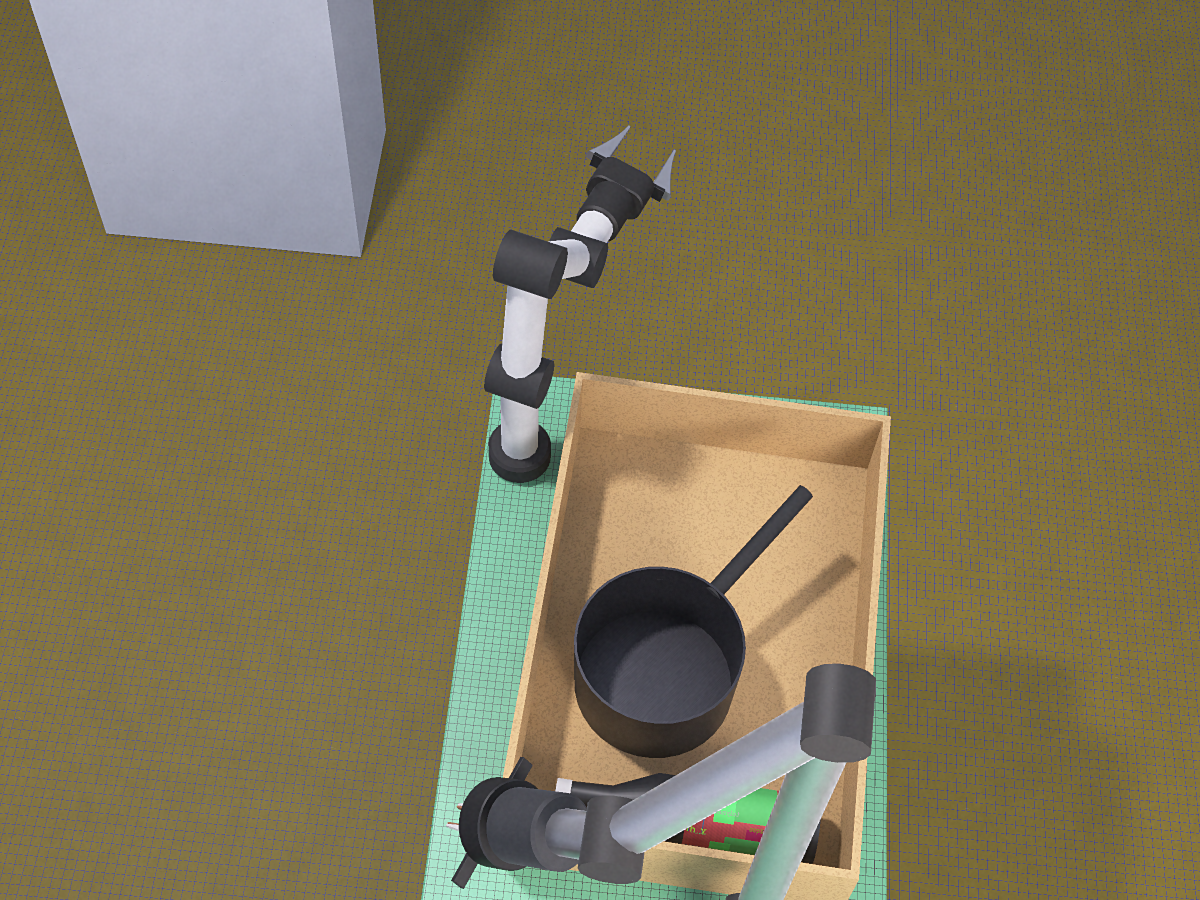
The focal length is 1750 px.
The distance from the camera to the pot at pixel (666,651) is 2.14 m.
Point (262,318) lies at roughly 3.33 m from the camera.
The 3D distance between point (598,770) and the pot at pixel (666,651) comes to 0.17 m.
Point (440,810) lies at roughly 2.04 m from the camera.
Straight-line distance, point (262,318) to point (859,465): 1.46 m.
